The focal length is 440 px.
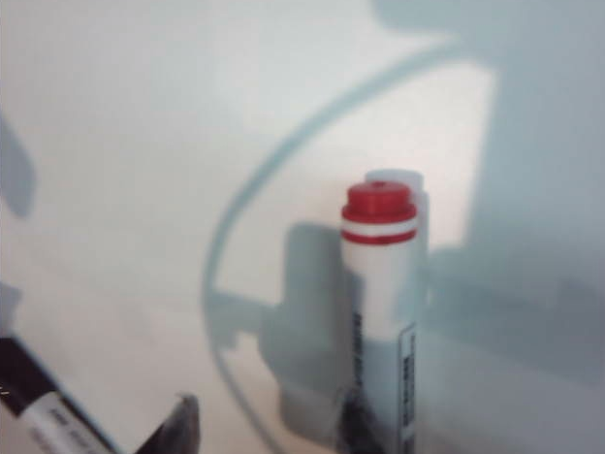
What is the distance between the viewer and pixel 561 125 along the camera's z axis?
0.077 meters

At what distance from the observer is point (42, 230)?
0.505 feet

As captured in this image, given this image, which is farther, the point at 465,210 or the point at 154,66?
the point at 154,66

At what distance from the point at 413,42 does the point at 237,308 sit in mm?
81

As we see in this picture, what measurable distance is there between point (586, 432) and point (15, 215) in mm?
180

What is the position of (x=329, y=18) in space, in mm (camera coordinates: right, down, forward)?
(5, -42, 90)

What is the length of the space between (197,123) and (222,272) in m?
0.040

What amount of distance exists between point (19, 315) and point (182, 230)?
0.098 metres

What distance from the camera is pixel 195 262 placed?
0.126 meters

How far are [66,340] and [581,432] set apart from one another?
16.4 cm

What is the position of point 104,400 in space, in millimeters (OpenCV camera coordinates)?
(-73, 64, 166)

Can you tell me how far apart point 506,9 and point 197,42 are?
0.067 meters

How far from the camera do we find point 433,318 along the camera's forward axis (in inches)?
3.89

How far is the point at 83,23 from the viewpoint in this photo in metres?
0.120

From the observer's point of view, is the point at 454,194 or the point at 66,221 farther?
the point at 66,221

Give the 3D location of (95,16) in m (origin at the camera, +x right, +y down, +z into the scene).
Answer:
(-0.054, -0.055, 0.117)

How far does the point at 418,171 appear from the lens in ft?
0.298

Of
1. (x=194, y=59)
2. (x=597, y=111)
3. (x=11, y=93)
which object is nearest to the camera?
(x=597, y=111)

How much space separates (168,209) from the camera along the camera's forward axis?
12.5 cm

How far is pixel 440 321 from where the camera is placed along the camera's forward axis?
0.322 feet

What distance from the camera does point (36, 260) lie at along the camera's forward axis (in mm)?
160

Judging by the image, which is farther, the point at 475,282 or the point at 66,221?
the point at 66,221

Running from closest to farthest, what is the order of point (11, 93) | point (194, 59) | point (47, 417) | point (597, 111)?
point (597, 111) → point (194, 59) → point (11, 93) → point (47, 417)
